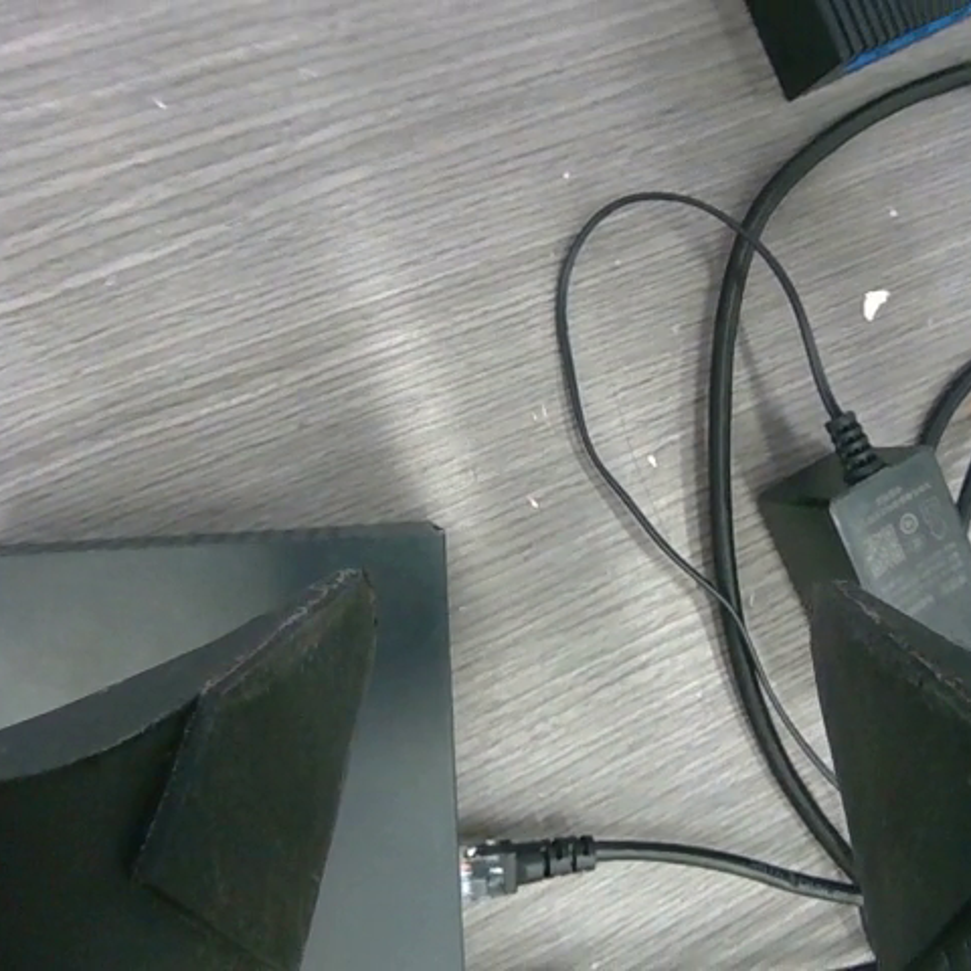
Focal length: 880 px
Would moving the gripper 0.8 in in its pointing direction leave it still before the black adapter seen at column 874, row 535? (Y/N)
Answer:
Y
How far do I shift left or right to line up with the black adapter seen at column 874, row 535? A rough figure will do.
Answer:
Right: 0.07 m
